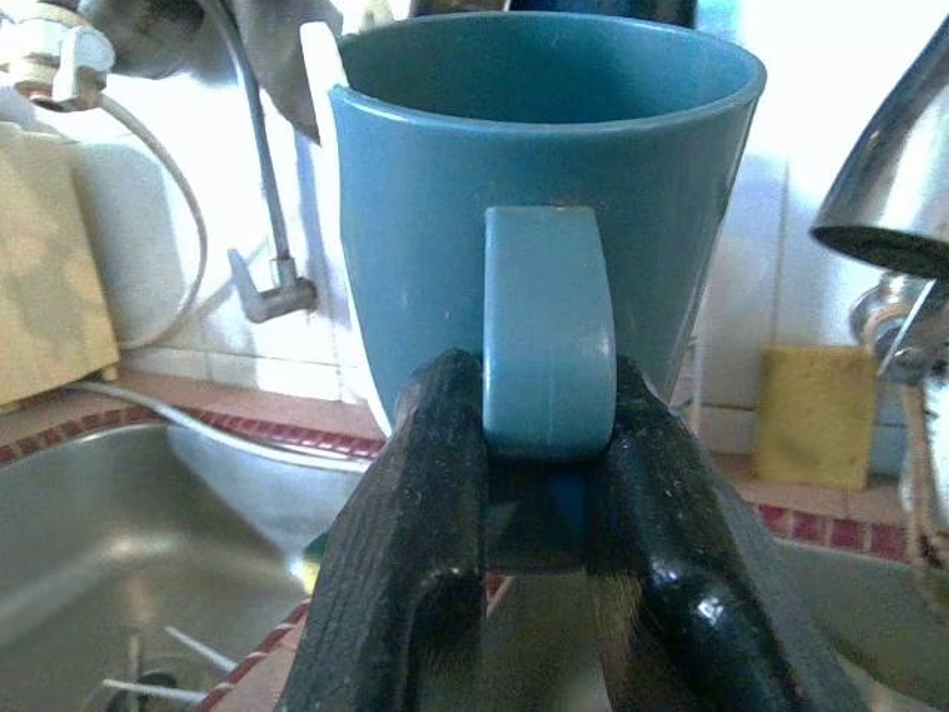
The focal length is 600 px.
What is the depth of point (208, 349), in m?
0.667
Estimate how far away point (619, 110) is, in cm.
15.2
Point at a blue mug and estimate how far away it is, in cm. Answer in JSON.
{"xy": [539, 162], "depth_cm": 8.2}
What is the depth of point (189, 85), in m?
0.567
